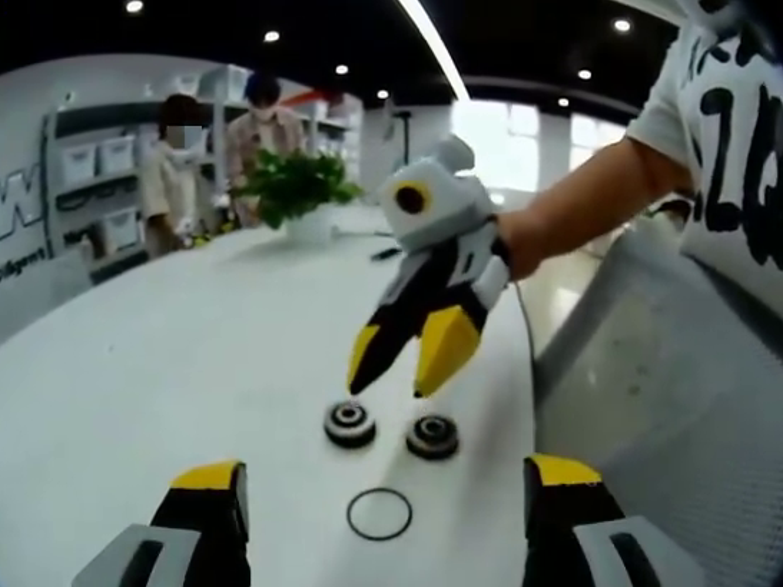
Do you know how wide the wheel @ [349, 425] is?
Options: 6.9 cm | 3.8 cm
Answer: 3.8 cm
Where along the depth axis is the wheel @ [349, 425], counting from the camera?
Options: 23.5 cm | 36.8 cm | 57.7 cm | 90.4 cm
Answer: 23.5 cm
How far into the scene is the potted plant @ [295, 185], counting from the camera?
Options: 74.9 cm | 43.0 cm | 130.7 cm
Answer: 74.9 cm
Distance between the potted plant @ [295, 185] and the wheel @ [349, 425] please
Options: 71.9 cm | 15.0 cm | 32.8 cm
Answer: 71.9 cm
